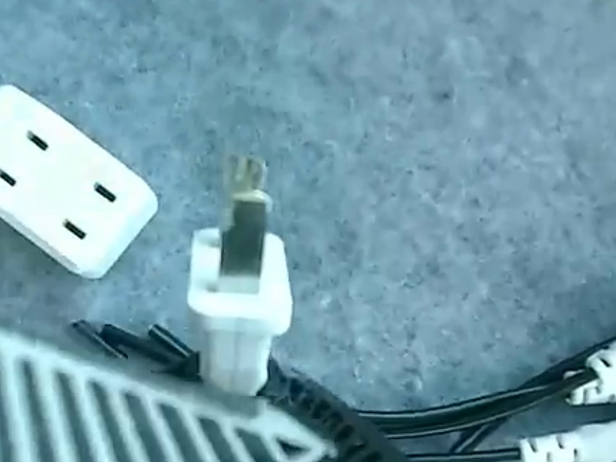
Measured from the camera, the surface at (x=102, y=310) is 17.3 cm away.
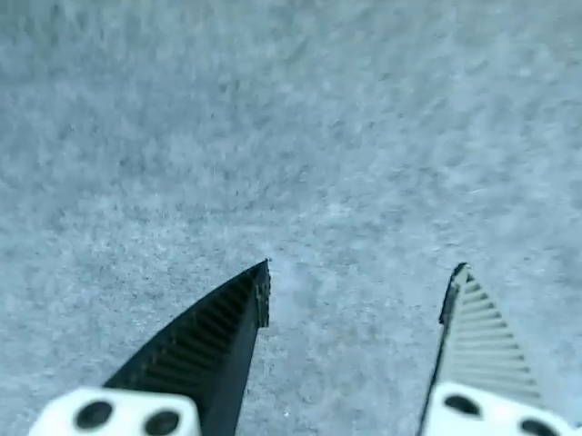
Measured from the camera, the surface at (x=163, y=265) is 17.7 cm away.
